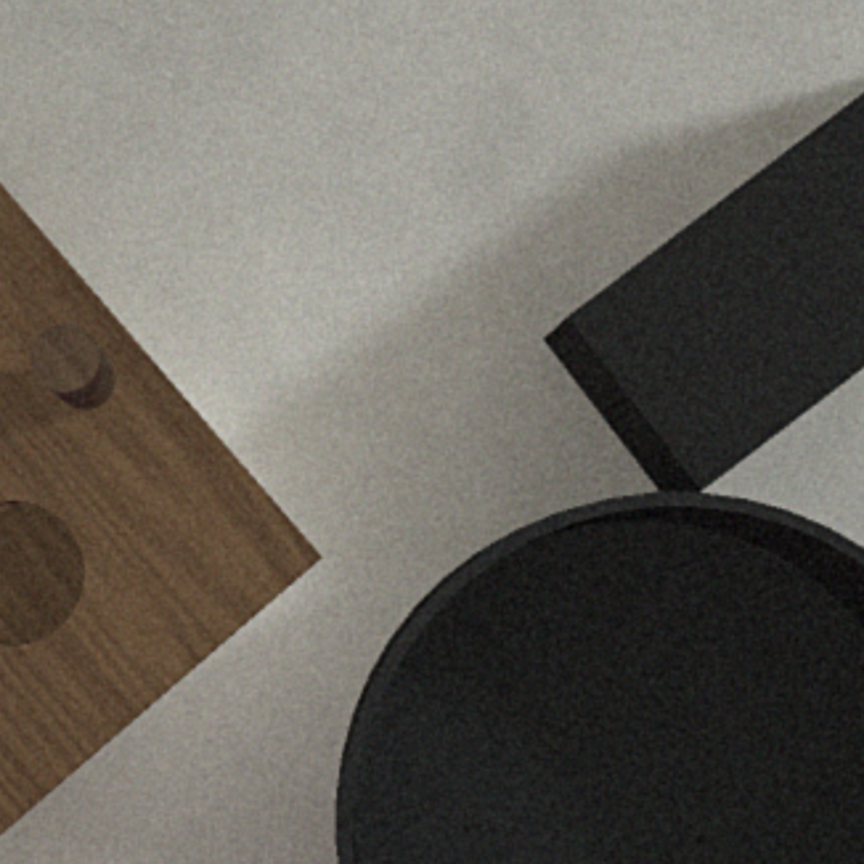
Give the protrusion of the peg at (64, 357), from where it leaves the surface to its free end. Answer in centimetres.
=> 5.6
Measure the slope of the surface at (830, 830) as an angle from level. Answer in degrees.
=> 0
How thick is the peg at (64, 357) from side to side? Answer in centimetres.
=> 1.3
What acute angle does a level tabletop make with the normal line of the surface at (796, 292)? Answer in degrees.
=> 90
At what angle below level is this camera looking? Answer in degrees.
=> 86
